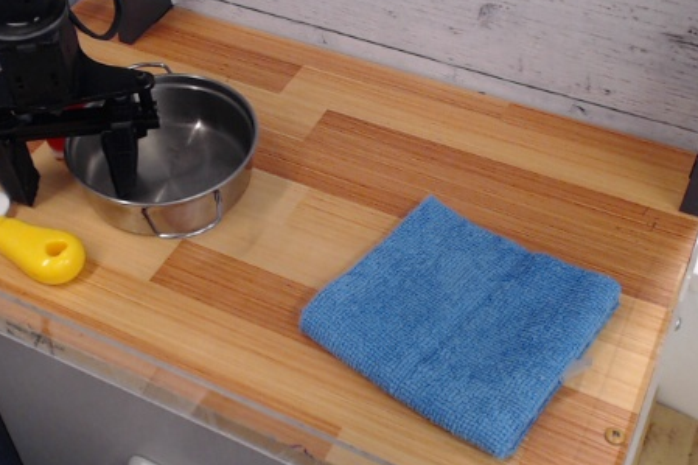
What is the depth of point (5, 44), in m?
0.415
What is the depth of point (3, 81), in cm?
46.3
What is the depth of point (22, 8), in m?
0.412
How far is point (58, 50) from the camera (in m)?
0.431
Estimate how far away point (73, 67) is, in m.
0.459
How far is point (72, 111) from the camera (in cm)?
47.3
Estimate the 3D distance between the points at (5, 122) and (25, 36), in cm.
7.0
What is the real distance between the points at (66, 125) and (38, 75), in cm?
3.7
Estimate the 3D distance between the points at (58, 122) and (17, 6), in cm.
7.2
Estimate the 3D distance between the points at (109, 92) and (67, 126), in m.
0.033
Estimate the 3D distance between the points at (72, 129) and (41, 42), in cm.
5.7
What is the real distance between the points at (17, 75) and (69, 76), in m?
0.023
